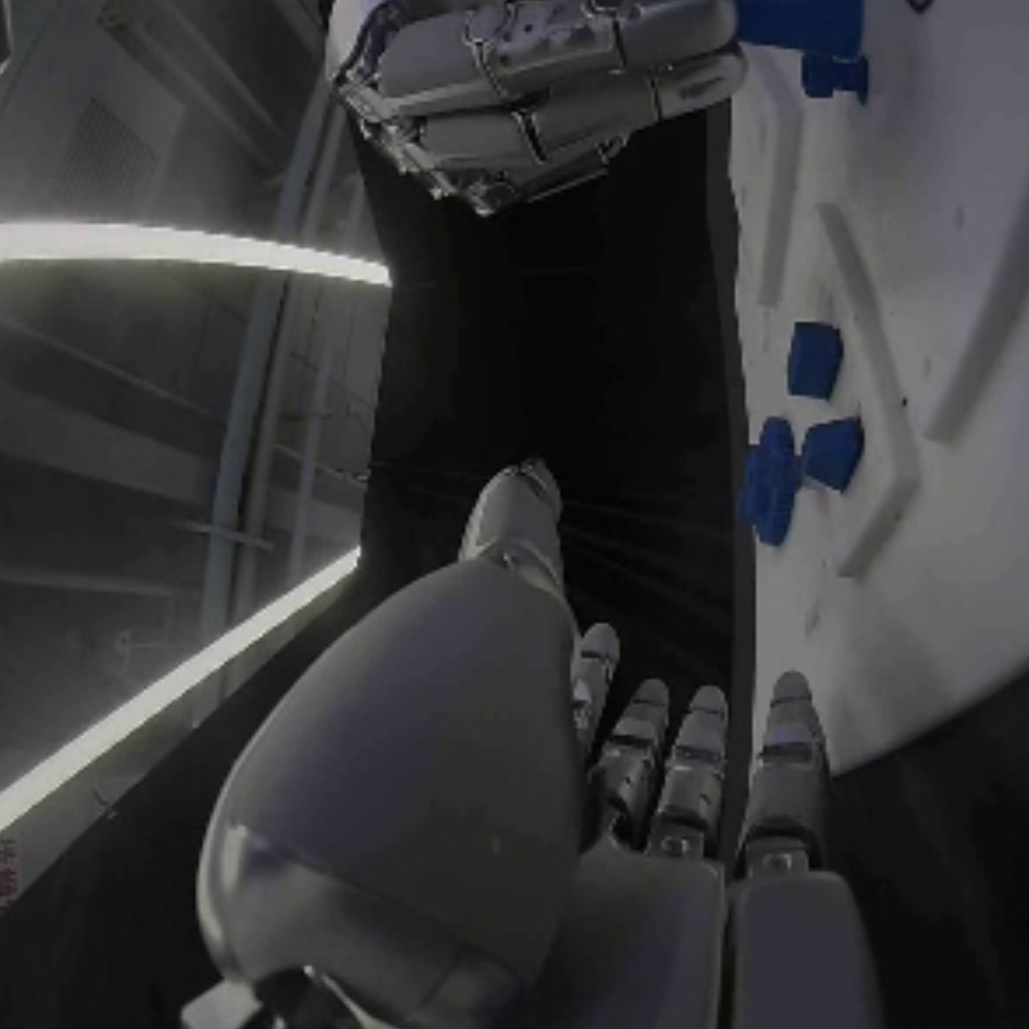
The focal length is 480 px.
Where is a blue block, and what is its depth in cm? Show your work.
Pixel: (831, 449)
Edges: (820, 484), (841, 421)
Size in pixels = √((841 − 820)² + (484 − 421)²) = 66 px
Physical size ≈ 1.6 cm
Depth = focal length × physical size / size in pixels = 480 × 1.6 / 66 = 11.6 cm
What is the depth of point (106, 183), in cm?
165.5
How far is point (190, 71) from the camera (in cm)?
186.6
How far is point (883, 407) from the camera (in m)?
0.096
